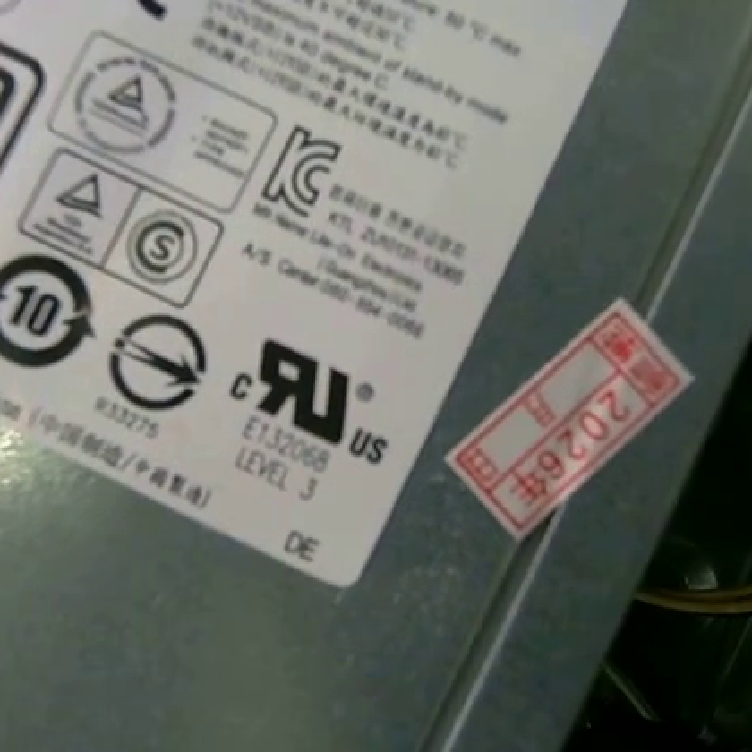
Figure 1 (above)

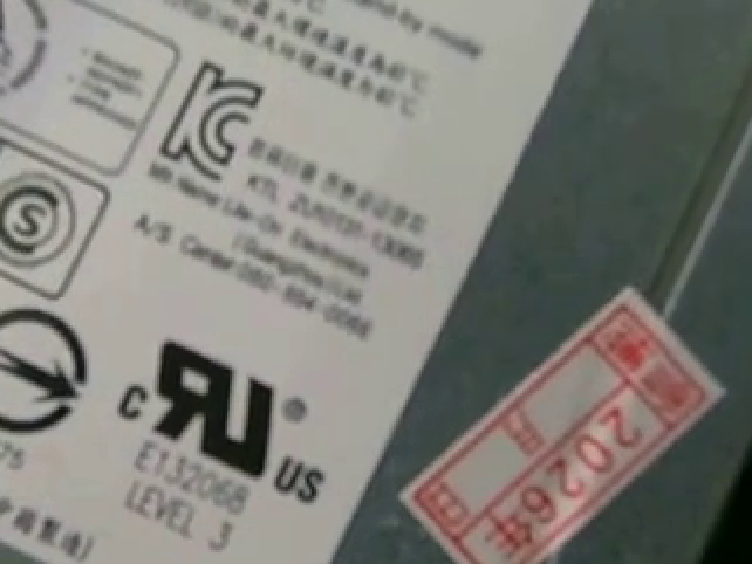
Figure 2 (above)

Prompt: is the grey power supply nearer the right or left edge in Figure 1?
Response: right

